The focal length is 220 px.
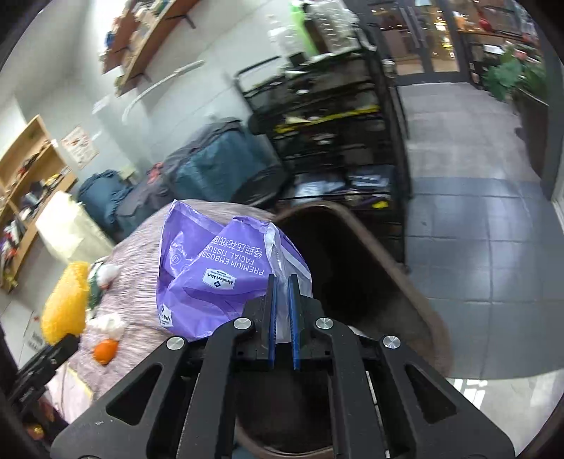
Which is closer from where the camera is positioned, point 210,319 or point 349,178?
point 210,319

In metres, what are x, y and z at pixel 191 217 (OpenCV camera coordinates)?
(-0.072, -0.008, 0.160)

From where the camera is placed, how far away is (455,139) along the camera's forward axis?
49.99 inches

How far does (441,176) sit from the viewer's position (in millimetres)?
1114

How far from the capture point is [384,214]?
0.533m

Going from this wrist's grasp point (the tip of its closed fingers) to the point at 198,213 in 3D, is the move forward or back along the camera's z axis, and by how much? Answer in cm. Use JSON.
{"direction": "forward", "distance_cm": 3.2}

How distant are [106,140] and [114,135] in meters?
0.179

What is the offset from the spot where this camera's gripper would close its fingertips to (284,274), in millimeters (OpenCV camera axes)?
(0, -9, -5)

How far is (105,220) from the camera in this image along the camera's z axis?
1761mm

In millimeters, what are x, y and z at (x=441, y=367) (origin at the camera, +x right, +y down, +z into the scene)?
(121, 107, 106)

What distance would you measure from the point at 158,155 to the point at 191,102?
102.2cm

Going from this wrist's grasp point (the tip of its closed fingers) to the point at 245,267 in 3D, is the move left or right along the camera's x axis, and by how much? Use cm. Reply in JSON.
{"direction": "left", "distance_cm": 2.4}

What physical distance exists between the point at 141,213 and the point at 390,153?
1184 mm

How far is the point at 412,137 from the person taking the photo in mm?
1562

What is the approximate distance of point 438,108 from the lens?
5.609 feet

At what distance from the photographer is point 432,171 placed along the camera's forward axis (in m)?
1.184

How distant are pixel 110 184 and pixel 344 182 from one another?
2.729 meters

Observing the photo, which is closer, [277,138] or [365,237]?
[365,237]

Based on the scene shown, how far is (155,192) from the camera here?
0.833m

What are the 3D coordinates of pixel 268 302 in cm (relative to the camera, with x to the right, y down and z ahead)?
(-0.7, 3.4, 9.7)

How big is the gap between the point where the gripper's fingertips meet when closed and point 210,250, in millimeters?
54

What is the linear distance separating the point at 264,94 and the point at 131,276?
533mm

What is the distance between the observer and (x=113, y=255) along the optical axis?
0.570 m

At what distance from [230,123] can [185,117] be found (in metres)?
0.603

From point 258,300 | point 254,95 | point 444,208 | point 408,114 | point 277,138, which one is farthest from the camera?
point 408,114

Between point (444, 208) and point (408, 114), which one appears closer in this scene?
point (444, 208)

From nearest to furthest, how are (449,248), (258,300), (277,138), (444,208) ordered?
(258,300)
(277,138)
(449,248)
(444,208)
